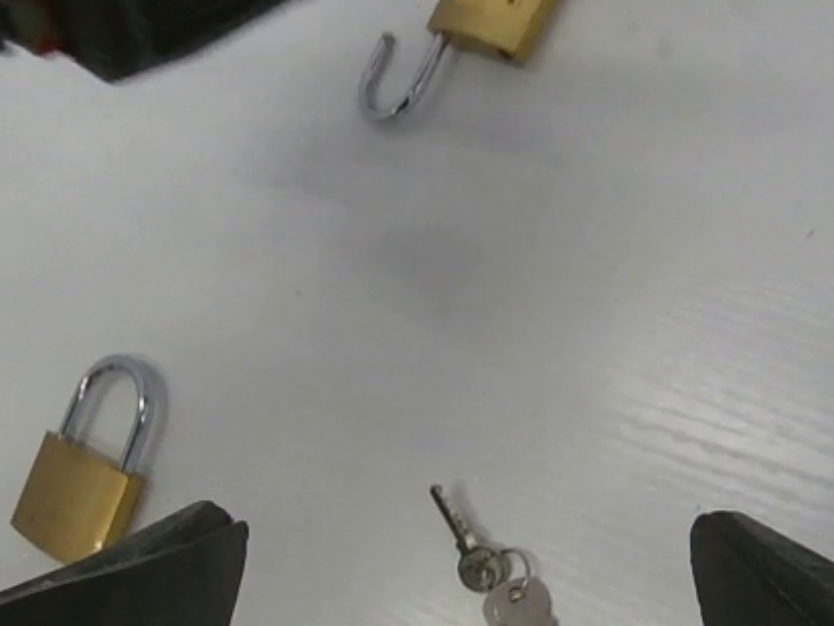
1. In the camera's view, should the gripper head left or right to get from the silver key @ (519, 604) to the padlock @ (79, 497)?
left
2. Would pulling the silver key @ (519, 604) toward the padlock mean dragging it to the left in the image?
yes
